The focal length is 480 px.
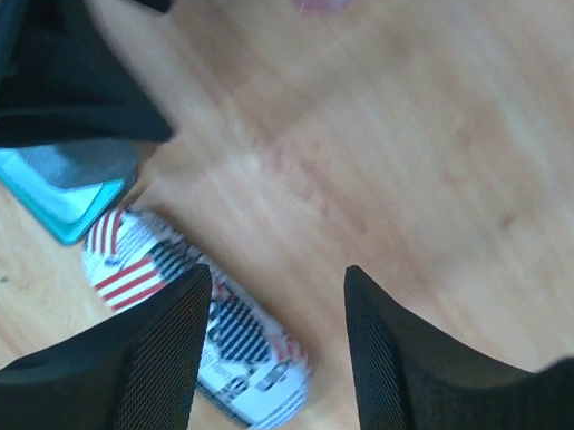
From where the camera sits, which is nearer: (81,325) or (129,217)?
(129,217)

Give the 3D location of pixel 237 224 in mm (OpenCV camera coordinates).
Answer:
(-30, 6, 292)

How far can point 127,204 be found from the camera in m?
0.304

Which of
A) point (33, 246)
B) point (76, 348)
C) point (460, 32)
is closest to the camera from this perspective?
point (76, 348)

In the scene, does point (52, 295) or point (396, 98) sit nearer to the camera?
point (396, 98)

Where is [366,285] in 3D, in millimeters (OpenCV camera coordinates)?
(21, 18, 124)

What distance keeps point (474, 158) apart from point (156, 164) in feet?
0.608

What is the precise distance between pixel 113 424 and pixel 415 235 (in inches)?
8.87

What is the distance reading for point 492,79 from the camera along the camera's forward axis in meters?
0.249

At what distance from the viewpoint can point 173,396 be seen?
0.103m

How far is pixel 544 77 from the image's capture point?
24.3 cm

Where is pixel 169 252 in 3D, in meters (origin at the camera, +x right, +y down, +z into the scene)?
(-0.065, 0.021, 0.268)

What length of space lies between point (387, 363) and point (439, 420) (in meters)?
0.028

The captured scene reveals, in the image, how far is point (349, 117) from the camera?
267 mm

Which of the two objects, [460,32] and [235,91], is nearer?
[460,32]

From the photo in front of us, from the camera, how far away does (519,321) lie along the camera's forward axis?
0.880 ft

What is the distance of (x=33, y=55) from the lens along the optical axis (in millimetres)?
157

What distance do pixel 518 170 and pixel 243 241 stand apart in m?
0.161

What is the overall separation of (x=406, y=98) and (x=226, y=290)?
14.6cm

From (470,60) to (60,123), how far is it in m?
0.200

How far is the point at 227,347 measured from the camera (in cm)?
26.4

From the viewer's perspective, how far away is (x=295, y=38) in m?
0.265

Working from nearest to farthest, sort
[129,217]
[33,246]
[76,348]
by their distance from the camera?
[76,348] → [129,217] → [33,246]
